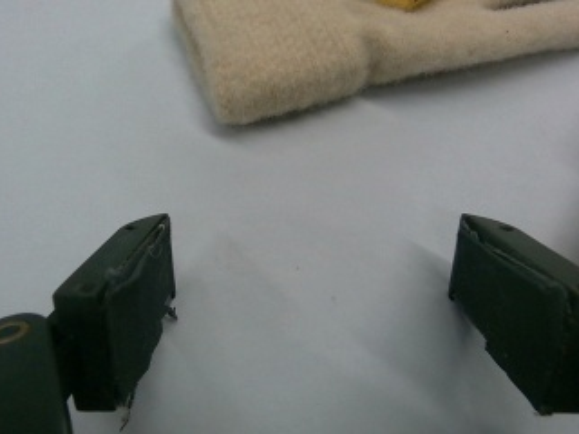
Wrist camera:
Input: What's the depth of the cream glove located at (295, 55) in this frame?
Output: about 12.2 cm
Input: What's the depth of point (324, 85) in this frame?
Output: about 12.5 cm
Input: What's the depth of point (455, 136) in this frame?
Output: about 13.3 cm
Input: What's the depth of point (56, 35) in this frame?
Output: about 15.5 cm
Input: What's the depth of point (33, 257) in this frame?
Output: about 10.8 cm
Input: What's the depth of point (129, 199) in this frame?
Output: about 11.8 cm
